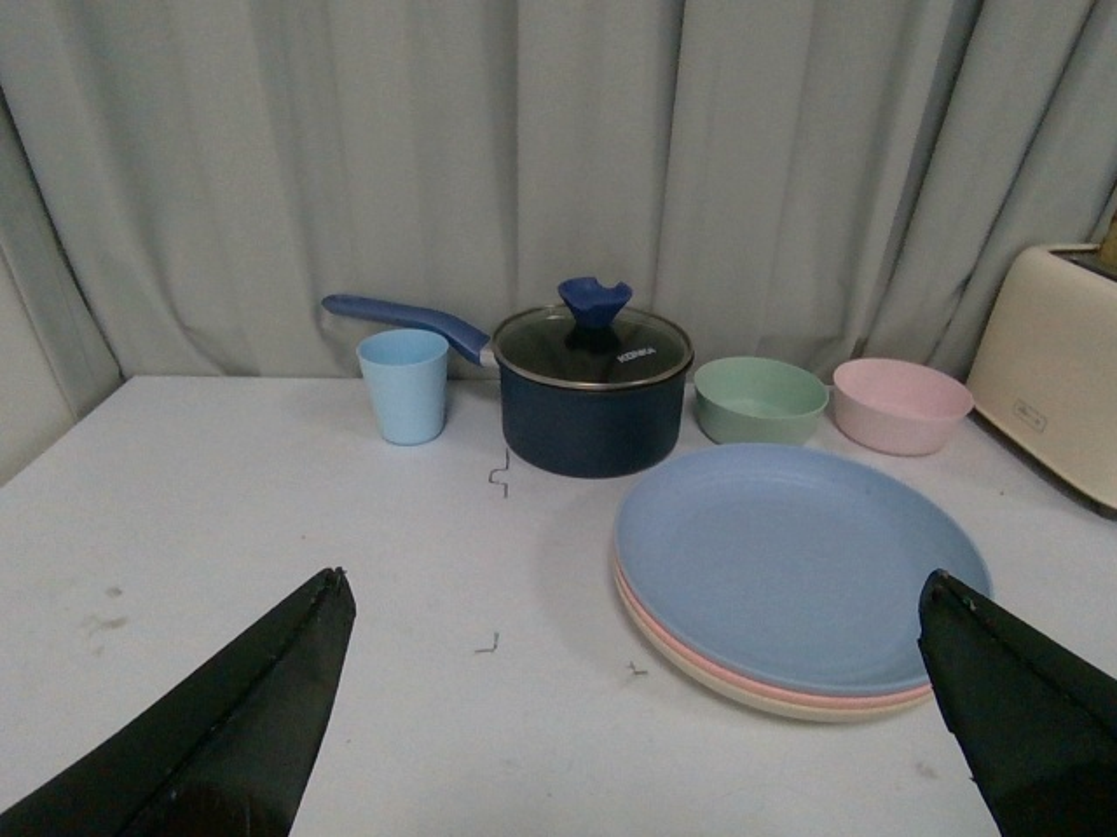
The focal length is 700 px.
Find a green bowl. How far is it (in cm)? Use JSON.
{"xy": [754, 400], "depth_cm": 67.8}
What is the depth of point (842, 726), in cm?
37.6
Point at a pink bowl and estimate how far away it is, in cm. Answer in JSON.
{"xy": [870, 408], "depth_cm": 60.7}
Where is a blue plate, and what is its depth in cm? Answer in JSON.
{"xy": [781, 558], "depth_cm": 47.4}
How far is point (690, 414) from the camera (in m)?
0.666
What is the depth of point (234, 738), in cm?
7.1
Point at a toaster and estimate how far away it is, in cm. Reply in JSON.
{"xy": [1041, 382], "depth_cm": 58.9}
